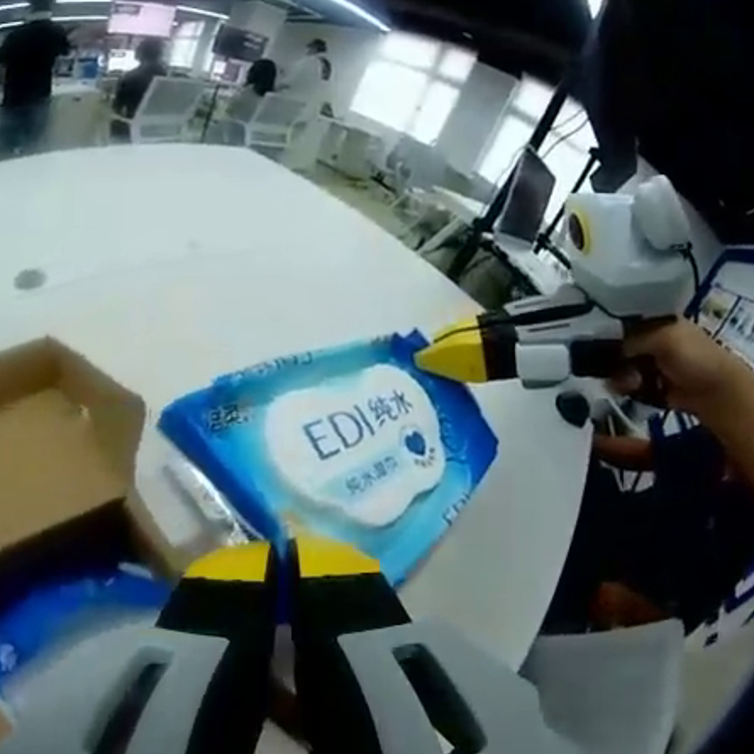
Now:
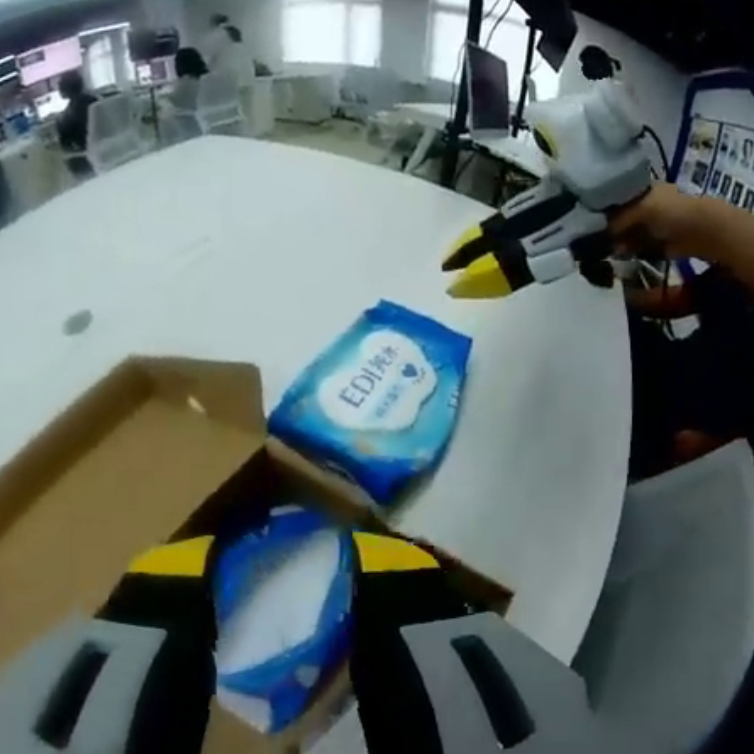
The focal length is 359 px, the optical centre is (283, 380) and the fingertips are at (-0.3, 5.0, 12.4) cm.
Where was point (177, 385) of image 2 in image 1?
[77, 386]
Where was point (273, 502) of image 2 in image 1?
[124, 557]
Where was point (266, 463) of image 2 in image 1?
[121, 517]
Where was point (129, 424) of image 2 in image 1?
[27, 403]
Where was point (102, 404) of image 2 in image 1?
[6, 371]
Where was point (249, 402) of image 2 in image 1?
[128, 440]
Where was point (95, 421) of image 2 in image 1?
out of view
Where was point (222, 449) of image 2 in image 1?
[84, 481]
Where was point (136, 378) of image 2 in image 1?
[45, 360]
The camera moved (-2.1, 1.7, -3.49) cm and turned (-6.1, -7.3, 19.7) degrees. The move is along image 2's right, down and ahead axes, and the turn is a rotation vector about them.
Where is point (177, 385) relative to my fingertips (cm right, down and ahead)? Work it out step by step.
Same point in image 1: (77, 386)
Lens distortion: too large to triangulate
Estimated depth ≈ 24.5 cm
Right of the camera ≈ -7.5 cm
Down from the camera ≈ 0.4 cm
Offset = (right, down, depth) - fingertips = (-7.5, 0.4, 24.5) - (-0.3, 5.0, 12.4) = (-7.2, -4.6, 12.1) cm
Would closing now pinch that exact spot? no
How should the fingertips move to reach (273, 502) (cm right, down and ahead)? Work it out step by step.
Same point in image 1: (124, 557)
Lens distortion: too large to triangulate
Estimated depth ≈ 20.5 cm
Right of the camera ≈ -0.6 cm
Down from the camera ≈ 7.3 cm
Offset = (right, down, depth) - fingertips = (-0.6, 7.3, 20.5) - (-0.3, 5.0, 12.4) = (-0.3, 2.3, 8.1) cm
Would closing now pinch that exact spot? no
